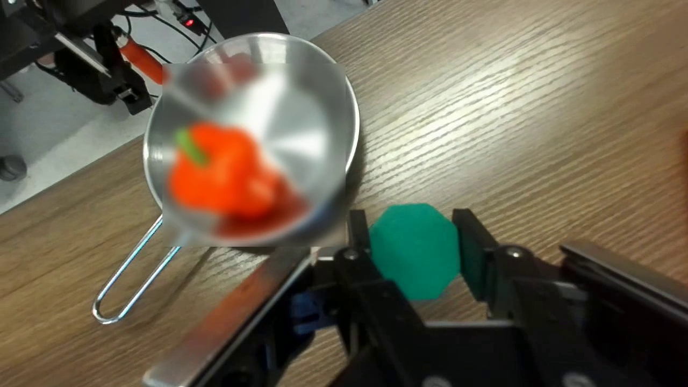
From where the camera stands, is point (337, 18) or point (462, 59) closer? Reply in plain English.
When point (337, 18) and point (462, 59) are compared by distance to the camera, the closer is point (462, 59).
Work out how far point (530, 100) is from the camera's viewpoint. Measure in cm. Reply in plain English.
The depth at point (530, 100) is 23.3 centimeters.
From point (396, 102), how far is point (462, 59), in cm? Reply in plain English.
The distance separating point (396, 102) and point (462, 59) is roughly 4.9 centimeters.
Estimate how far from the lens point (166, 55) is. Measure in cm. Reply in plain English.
Seen from the camera, point (166, 55) lies at a depth of 112.5 centimeters.
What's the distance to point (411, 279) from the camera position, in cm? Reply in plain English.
The estimated depth of point (411, 279) from the camera is 15.1 centimeters.
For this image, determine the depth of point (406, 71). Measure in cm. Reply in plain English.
From the lens, point (406, 71) is about 25.4 centimeters away.
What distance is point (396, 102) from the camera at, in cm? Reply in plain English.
The distance from the camera to point (396, 102) is 24.9 centimeters.
